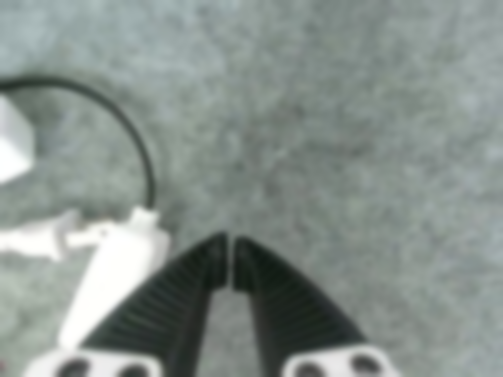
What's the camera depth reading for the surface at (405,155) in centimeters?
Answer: approximately 15.5 cm
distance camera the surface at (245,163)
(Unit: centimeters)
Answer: approximately 15.5 cm
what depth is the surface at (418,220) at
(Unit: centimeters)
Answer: approximately 15.7 cm
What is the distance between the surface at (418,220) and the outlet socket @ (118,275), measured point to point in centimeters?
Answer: approximately 12.6 cm
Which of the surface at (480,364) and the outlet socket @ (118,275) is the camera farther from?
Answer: the surface at (480,364)
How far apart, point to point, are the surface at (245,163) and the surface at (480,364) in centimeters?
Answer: approximately 14.3 cm
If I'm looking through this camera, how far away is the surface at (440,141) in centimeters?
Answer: approximately 15.5 cm
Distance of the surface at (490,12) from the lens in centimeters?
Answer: approximately 15.1 cm
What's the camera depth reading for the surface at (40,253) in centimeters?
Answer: approximately 13.9 cm
